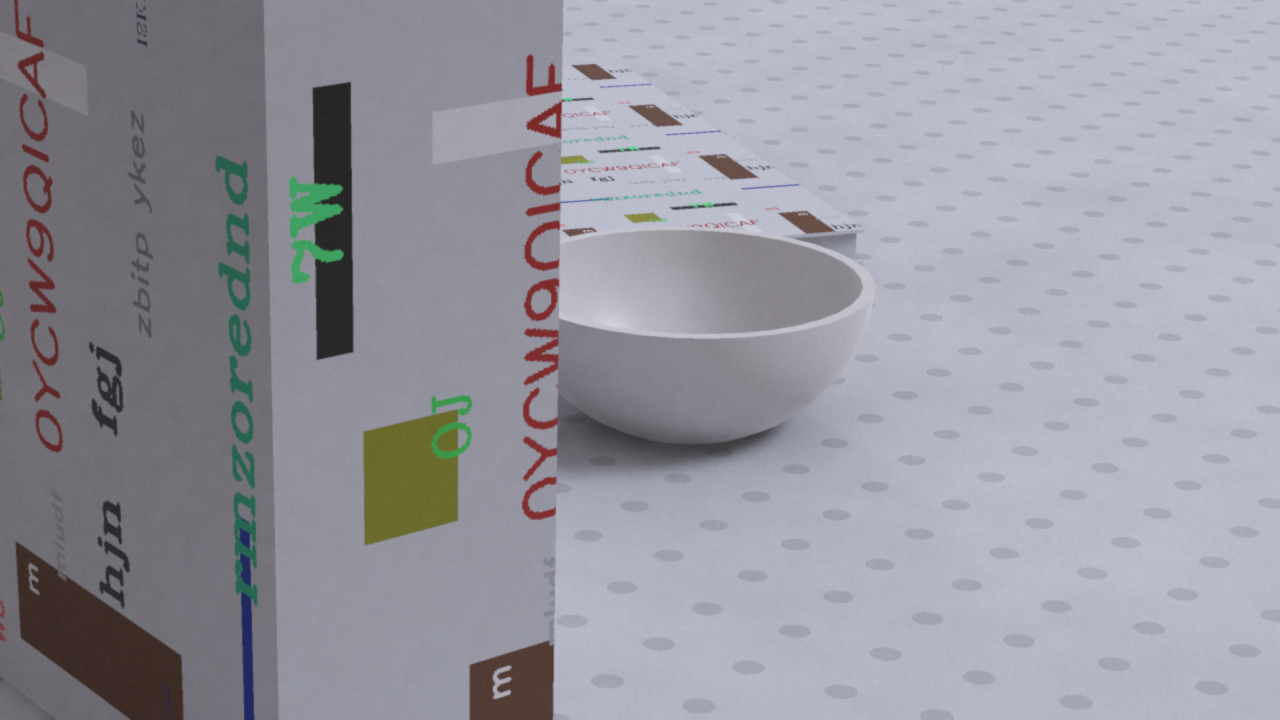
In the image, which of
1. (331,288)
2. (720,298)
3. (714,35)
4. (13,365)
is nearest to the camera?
(331,288)

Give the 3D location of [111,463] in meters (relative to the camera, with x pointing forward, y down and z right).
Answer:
(0.474, 0.017, -0.088)

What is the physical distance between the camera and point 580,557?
589 millimetres

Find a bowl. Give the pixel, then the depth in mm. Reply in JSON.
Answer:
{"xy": [703, 299], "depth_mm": 698}

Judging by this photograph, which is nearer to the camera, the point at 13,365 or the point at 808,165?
the point at 13,365

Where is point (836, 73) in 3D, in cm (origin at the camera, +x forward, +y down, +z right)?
(100.7, -10.2, 7.0)

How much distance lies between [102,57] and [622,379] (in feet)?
0.667

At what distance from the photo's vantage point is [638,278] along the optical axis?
0.697 meters

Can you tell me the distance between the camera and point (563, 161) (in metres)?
0.846

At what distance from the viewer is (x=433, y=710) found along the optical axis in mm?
464

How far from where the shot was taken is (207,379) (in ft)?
1.449

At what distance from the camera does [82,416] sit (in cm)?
47.9

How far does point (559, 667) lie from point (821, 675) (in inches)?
1.96

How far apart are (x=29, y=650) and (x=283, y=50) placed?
154 mm

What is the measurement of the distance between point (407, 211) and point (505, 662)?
83 millimetres

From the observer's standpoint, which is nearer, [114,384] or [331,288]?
[331,288]

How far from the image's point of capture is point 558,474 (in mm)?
633

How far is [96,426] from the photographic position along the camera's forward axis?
0.476 m
